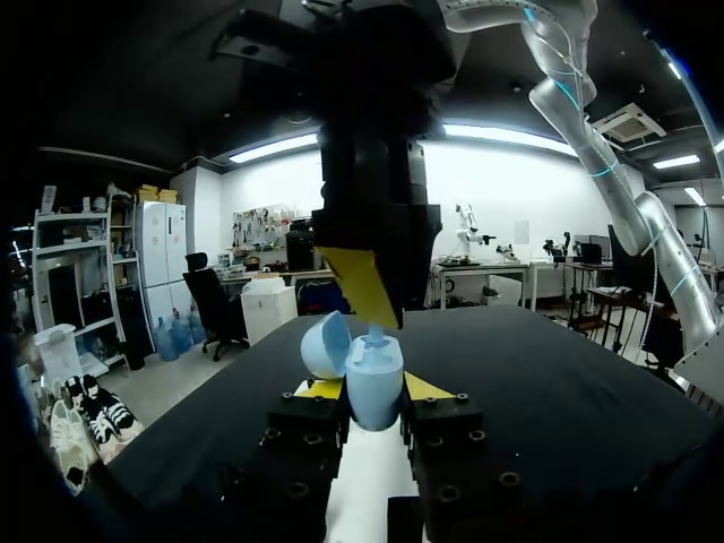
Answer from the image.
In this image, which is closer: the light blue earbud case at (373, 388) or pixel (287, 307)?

the light blue earbud case at (373, 388)

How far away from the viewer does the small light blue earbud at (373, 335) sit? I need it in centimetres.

11.1cm

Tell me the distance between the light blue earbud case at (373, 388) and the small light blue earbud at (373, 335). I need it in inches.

1.1in

